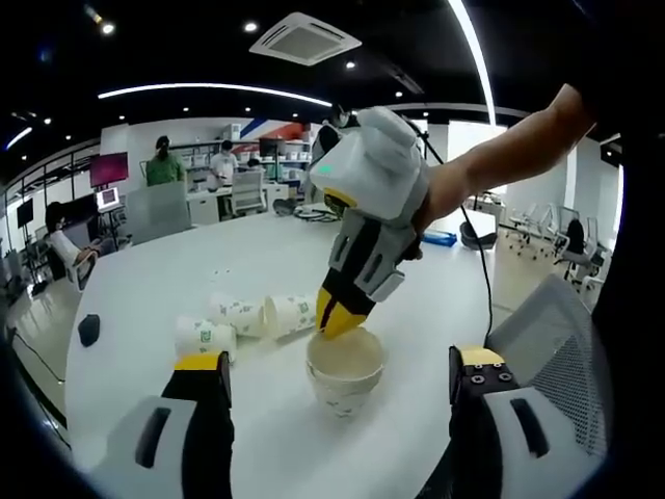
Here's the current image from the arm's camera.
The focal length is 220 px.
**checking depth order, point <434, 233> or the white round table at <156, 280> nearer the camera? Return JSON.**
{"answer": "white round table at <156, 280>"}

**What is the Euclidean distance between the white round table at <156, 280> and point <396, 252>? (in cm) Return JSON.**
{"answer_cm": 63.7}

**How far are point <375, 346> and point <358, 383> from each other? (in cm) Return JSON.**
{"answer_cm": 4.4}

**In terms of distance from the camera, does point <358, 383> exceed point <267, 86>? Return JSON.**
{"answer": false}

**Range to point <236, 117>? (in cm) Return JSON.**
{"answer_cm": 466.9}

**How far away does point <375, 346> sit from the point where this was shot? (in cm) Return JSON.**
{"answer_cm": 18.8}

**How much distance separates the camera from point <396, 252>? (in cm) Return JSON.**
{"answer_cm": 16.8}

